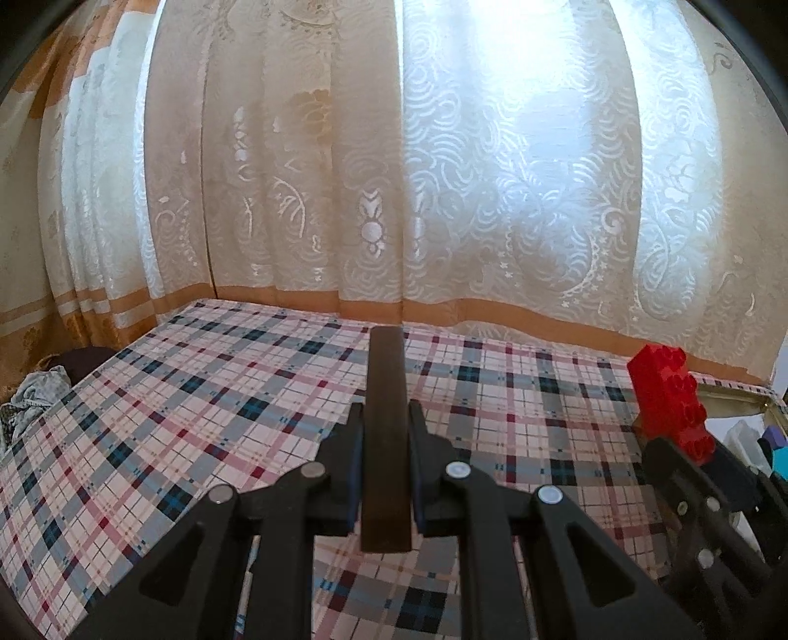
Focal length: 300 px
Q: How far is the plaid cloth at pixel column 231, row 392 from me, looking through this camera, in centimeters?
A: That's 24.9 cm.
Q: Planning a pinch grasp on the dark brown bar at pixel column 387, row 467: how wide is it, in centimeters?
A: Something like 1.5 cm.
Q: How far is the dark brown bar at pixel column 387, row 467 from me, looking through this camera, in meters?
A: I'd say 0.093 m.
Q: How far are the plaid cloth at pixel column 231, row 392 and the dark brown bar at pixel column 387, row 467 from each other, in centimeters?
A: About 21.2 cm apart.
